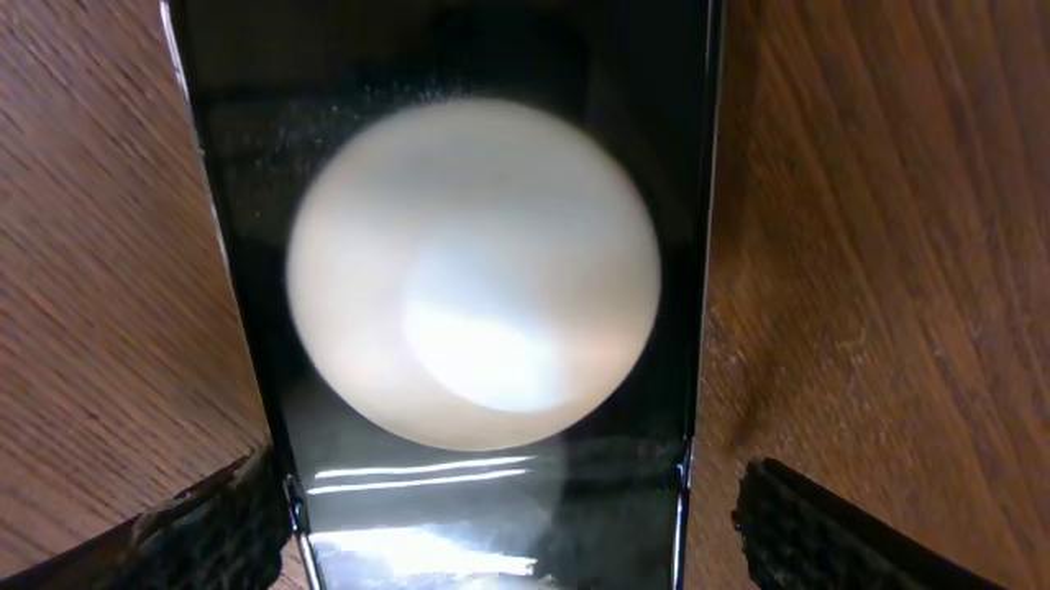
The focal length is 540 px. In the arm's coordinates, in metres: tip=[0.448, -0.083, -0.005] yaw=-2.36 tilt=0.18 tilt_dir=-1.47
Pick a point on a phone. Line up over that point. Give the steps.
Phone: at (509, 533)
Spot straight below the gripper: (520, 481)
Gap right in the image: about -0.002 m
Gap up in the image: about -0.012 m
Image right, in the arm's axes = (cos(yaw), sin(yaw)) = (cos(-2.36), sin(-2.36)) = (-0.710, -0.704)
Image up, in the arm's axes = (-sin(yaw), cos(yaw)) = (0.704, -0.710)
Move = gap right * image right + gap up * image up = -0.002 * (-0.710, -0.704) + (-0.012) * (0.704, -0.710) = (-0.007, 0.010) m
Target = tip + move = (0.448, -0.083) + (-0.007, 0.010) = (0.441, -0.073) m
Distance to move = sqrt((-0.007)^2 + 0.010^2) = 0.012 m
Lined up before moving (within 0.02 m)? 0.012 < 0.02, so yes
